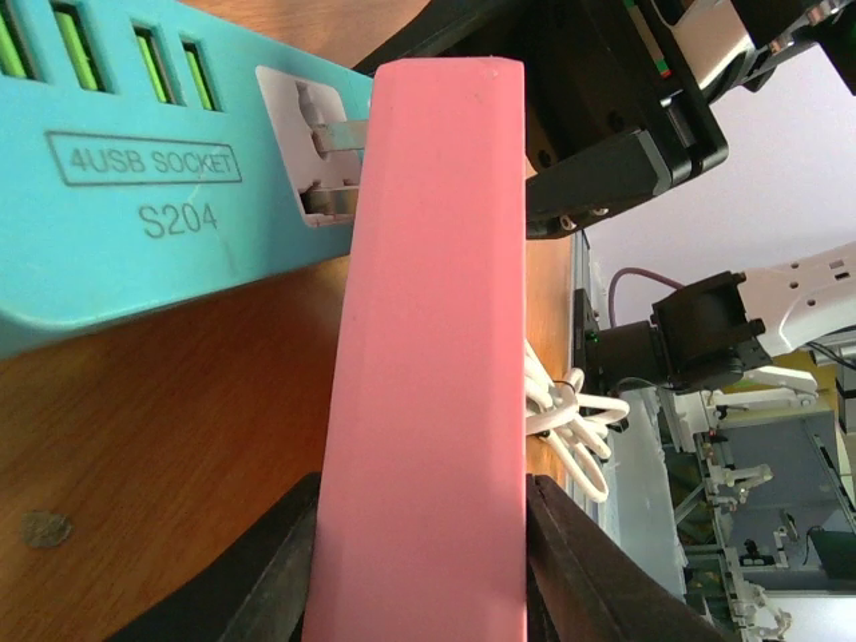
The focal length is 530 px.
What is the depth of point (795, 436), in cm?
441.3
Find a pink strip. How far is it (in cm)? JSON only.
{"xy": [420, 558], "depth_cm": 7.2}
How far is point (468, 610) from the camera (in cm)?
7.0
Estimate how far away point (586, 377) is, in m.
0.459
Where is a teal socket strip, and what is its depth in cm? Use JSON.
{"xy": [158, 161], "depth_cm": 7.6}
